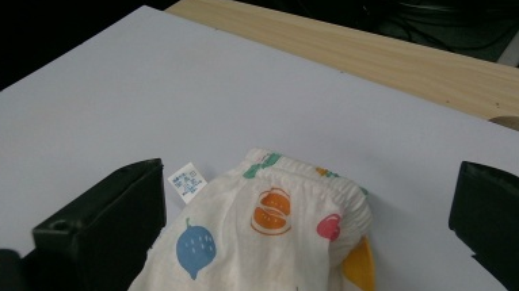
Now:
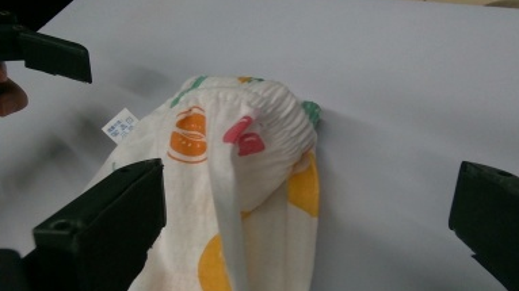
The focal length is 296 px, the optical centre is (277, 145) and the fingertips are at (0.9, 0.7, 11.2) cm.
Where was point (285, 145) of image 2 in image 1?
[352, 233]
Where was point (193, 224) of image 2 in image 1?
[265, 288]
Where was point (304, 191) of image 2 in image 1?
[360, 271]
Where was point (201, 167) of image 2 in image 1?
[276, 239]
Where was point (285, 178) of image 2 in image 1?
[345, 257]
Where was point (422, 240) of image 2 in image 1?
out of view
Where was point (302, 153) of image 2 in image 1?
[361, 238]
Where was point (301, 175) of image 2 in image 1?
[358, 256]
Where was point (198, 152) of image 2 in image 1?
[275, 226]
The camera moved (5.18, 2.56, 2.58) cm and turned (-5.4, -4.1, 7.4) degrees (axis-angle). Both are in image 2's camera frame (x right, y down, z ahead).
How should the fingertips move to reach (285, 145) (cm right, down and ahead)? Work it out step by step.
Same point in image 1: (352, 233)
Lens distortion: small
Corrected for the turn = (352, 233) rotated by (5.4, 4.1, -7.4) degrees = (382, 193)
Shift in x = 382 - 285 = 97 px
Pixels from centre = 382 - 277 = 105 px
Depth = (focal length · move right - pixels from centre · move ahead) / shift = (296 · 5.18 - 105 · 2.58) / 97 = (1533.28 - 270.9) / 97 = 1262.38 / 97 = 13.0 cm
Right of the camera = (x - centre x) · depth / focal length = (285 - 277) · 13.0 / 296 = 0.4 cm
Down from the camera = (y - centre y) · depth / focal length = (145 - 145) · 13.0 / 296 = 0.0 cm
Offset = (right, down, depth) - fingertips = (0.4, 0.0, 13.0) - (0.9, 0.7, 11.2) = (-0.5, -0.7, 1.8) cm
Is that point where the fingertips would close? no
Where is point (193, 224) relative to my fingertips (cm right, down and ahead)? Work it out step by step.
Same point in image 1: (265, 288)
Lens distortion: small
Corrected for the turn = (265, 288) rotated by (5.4, 4.1, -7.4) degrees = (302, 254)
Shift in x = 302 - 193 = 109 px
Pixels from centre = 302 - 277 = 25 px
Depth = (focal length · move right - pixels from centre · move ahead) / shift = (296 · 5.18 - 25 · 2.58) / 109 = (1533.28 - 64.5) / 109 = 1468.78 / 109 = 13.5 cm
Right of the camera = (x - centre x) · depth / focal length = (193 - 277) · 13.5 / 296 = -3.8 cm
Down from the camera = (y - centre y) · depth / focal length = (224 - 145) · 13.5 / 296 = 3.6 cm
Offset = (right, down, depth) - fingertips = (-3.8, 3.6, 13.5) - (0.9, 0.7, 11.2) = (-4.7, 2.9, 2.3) cm
Is that point where the fingertips would close? no
